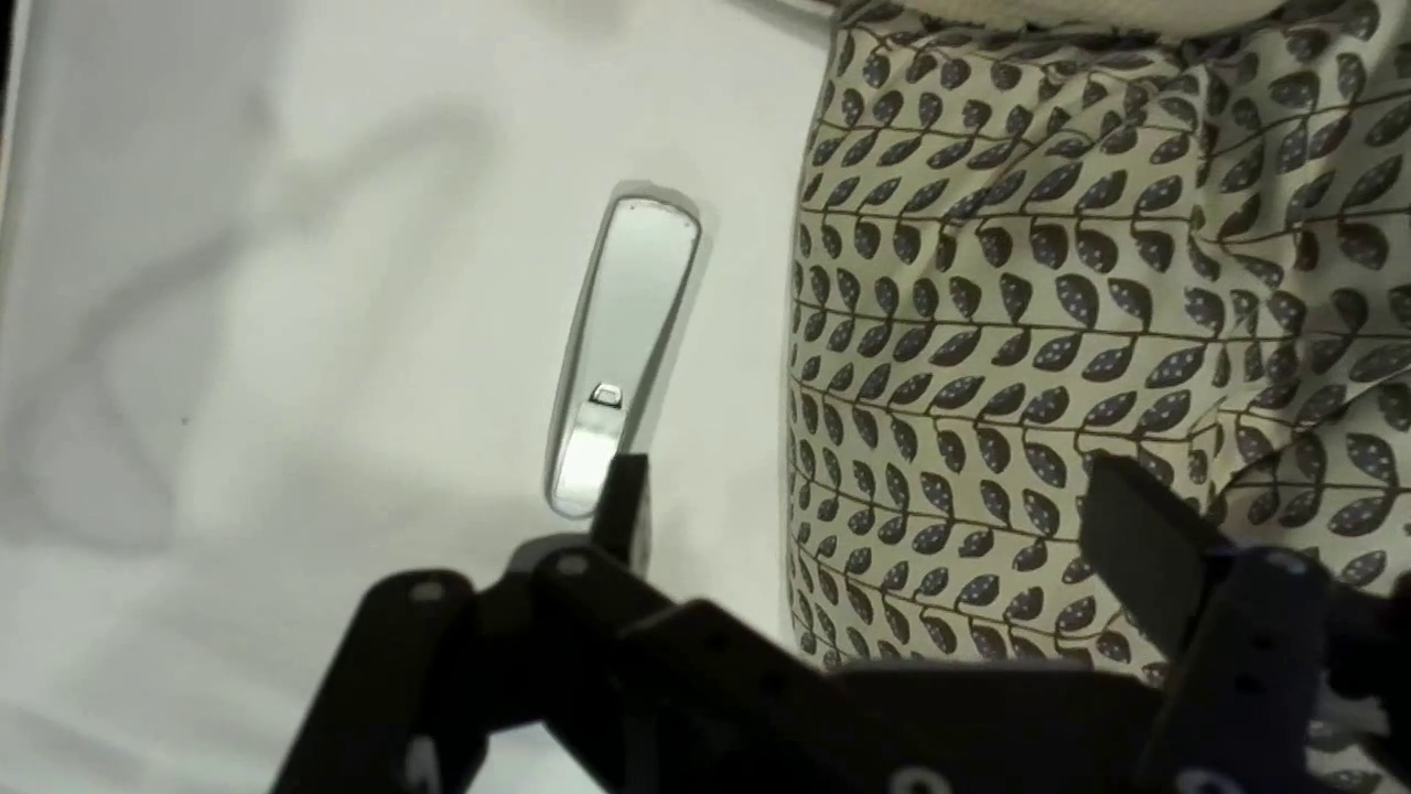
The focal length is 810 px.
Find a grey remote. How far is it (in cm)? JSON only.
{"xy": [622, 342], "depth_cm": 41.3}
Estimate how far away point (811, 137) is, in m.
0.409
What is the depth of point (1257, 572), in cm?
11.2
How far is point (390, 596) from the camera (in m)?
0.106
